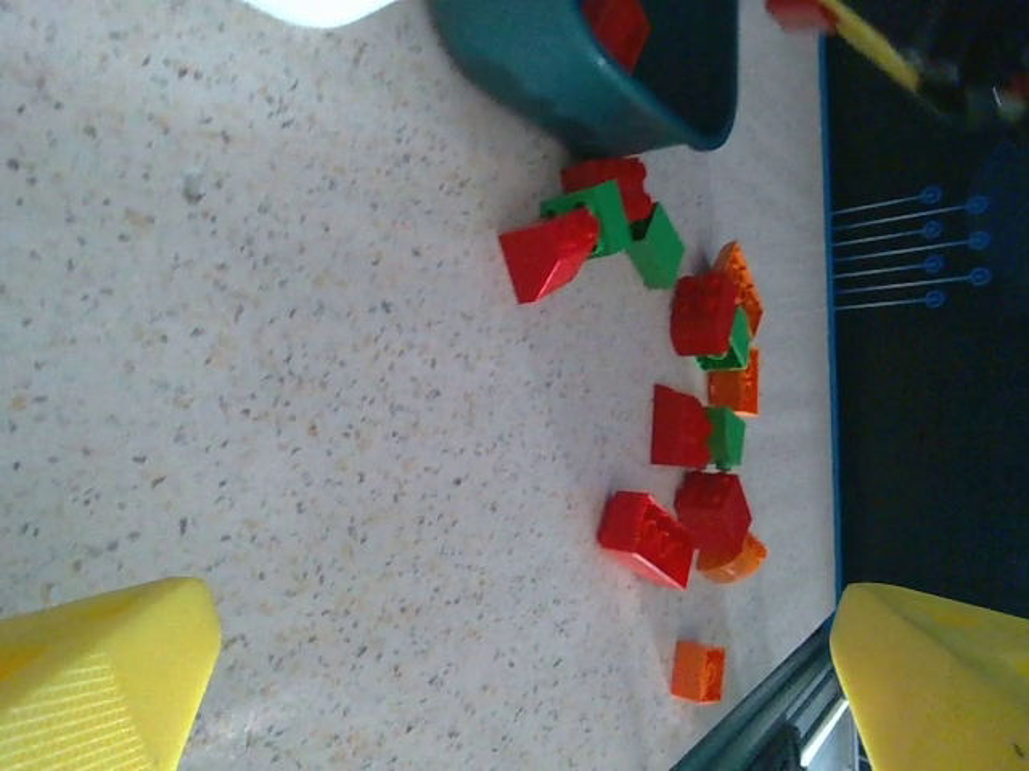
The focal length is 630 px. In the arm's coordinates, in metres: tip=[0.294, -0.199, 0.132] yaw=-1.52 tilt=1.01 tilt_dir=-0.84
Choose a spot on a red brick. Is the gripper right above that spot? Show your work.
Red brick: pixel (619, 26)
Going straight down, the gripper lands at: (182, 536)
Gap right in the picture ≈ 0.174 m
Gap up in the picture ≈ 0.225 m
Picture right, in the arm's axes = (cos(yaw), sin(yaw)) = (cos(-1.52), sin(-1.52)) = (0.051, -0.999)
Picture up, in the arm's axes = (-sin(yaw), cos(yaw)) = (0.999, 0.051)
Move = gap right · picture right + gap up · picture up = 0.174 · (0.051, -0.999) + 0.225 · (0.999, 0.051) = (0.234, -0.162) m
Goal = tip + move = (0.294, -0.199) + (0.234, -0.162) = (0.528, -0.361) m
Distance to move = √(0.234² + (-0.162)²) = 0.285 m
Lined up (within 0.02 m)? 0.285 ≥ 0.02, so no
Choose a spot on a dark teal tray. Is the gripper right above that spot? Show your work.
Dark teal tray: pixel (532, 73)
Going straight down, the gripper lands at: (182, 536)
Gap right in the picture ≈ 0.103 m
Gap up in the picture ≈ 0.166 m
Picture right, in the arm's axes = (cos(yaw), sin(yaw)) = (cos(-1.52), sin(-1.52)) = (0.051, -0.999)
Picture up, in the arm's axes = (-sin(yaw), cos(yaw)) = (0.999, 0.051)
Move = gap right · picture right + gap up · picture up = 0.103 · (0.051, -0.999) + 0.166 · (0.999, 0.051) = (0.171, -0.094) m
Goal = tip + move = (0.294, -0.199) + (0.171, -0.094) = (0.465, -0.293) m
Distance to move = √(0.171² + (-0.094)²) = 0.195 m
Lined up (within 0.02 m)? 0.195 ≥ 0.02, so no
